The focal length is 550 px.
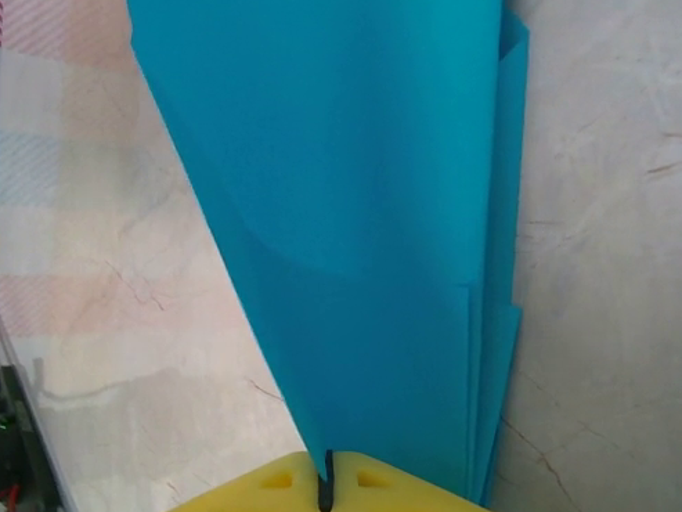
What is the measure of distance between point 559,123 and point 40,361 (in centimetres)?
39.6

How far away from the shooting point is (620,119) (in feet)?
0.259

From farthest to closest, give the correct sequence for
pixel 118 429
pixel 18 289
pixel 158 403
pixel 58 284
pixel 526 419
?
pixel 18 289 > pixel 58 284 > pixel 118 429 > pixel 158 403 > pixel 526 419

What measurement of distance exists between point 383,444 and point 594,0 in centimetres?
7.8

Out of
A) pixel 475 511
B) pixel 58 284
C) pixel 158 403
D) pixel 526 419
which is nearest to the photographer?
pixel 475 511

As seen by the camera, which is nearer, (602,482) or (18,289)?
(602,482)

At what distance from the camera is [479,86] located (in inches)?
3.59

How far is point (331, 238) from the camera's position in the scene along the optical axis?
102mm

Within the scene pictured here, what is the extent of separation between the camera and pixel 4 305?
0.509 meters

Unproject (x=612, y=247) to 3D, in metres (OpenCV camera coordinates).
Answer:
(0.039, -0.001, 0.079)

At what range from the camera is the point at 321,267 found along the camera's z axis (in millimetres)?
101

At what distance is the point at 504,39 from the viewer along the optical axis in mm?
92

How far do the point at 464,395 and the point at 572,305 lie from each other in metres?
0.023

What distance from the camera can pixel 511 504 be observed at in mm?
90

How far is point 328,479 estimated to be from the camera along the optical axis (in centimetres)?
7.7

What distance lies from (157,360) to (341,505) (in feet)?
0.520

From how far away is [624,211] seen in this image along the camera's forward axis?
0.078 metres

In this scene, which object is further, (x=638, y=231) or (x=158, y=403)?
(x=158, y=403)

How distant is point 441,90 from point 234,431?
0.382ft

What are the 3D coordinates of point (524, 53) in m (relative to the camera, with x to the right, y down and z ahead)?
(0.030, -0.033, 0.090)

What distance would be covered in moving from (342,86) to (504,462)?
0.073 m

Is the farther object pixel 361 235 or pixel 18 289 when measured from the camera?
pixel 18 289

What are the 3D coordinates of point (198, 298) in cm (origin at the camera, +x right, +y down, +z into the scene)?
(-4.8, 1.4, 18.2)
